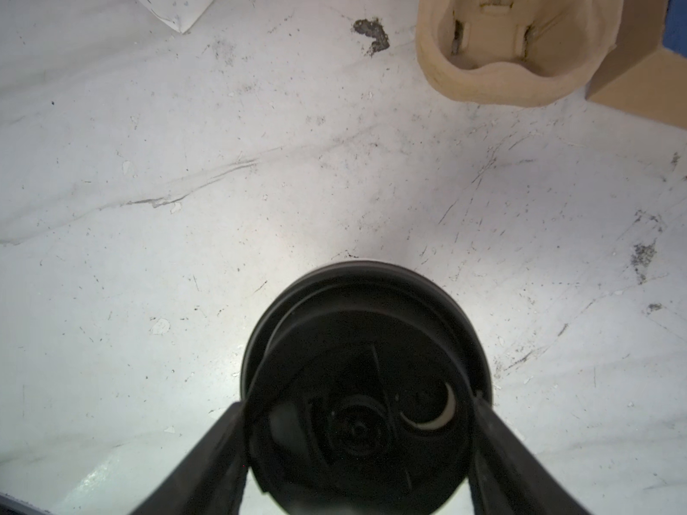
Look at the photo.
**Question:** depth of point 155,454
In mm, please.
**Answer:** That's 252 millimetres.

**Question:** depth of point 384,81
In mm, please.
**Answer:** That's 220 millimetres.

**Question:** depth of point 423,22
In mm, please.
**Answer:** That's 160 millimetres.

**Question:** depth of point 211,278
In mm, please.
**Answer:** That's 242 millimetres.

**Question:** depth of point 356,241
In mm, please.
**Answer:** That's 227 millimetres.

